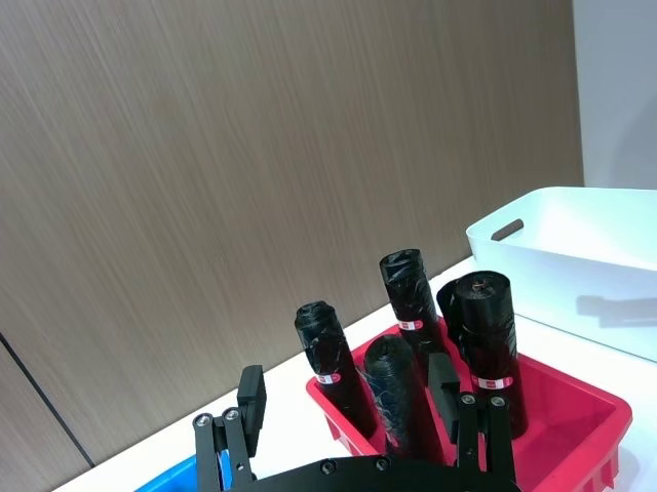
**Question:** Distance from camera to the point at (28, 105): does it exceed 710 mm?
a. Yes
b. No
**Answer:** b.

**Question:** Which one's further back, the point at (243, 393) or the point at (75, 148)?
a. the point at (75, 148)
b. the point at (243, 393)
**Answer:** a.

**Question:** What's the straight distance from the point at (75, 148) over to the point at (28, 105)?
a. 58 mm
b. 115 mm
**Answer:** a.

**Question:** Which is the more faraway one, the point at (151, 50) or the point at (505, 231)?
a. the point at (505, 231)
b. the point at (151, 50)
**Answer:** a.

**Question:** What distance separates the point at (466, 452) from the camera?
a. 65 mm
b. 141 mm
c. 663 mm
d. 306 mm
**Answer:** b.

